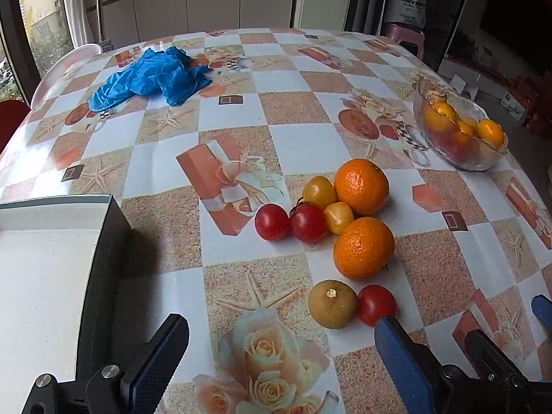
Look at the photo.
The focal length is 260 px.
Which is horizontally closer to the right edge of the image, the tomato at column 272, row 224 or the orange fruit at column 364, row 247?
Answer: The orange fruit
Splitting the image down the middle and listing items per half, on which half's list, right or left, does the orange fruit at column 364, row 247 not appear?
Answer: Left
